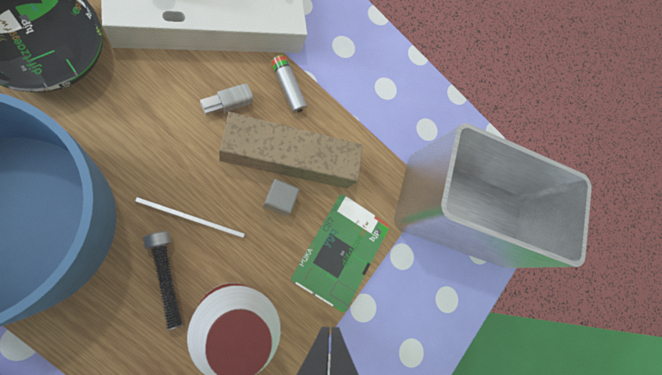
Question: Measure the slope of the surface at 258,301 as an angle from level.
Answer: 64°

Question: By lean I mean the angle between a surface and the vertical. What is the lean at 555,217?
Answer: 0°

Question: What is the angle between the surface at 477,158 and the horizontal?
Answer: 90°

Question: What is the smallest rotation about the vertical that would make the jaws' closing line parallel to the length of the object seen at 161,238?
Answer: 74°

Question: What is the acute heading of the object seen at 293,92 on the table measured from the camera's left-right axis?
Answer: 66°

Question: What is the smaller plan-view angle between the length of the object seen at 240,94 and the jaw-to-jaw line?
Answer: 27°

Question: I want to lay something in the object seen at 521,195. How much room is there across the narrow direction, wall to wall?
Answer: 3 inches

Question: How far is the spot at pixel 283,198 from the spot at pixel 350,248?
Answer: 3 inches

